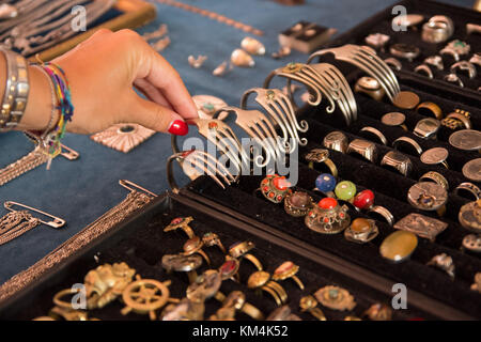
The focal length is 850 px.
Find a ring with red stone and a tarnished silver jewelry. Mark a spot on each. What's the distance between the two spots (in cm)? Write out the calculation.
Ring with red stone: pixel (328, 217), depth ≈ 60.6 cm
Tarnished silver jewelry: pixel (321, 86), depth ≈ 71.7 cm
Gap across the image ≈ 10.5 cm
Depth gap = 71.7 - 60.6 = 11.1 cm
Distance = √(gap across the image² + depth gap²) = √(10.5² + 11.1²) = 15.3 cm
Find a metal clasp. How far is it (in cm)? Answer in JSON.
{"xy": [50, 223], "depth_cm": 69.8}
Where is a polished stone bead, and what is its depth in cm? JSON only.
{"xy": [399, 246], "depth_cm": 58.1}
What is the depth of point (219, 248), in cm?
61.1
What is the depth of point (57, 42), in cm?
93.8
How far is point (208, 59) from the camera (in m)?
0.951
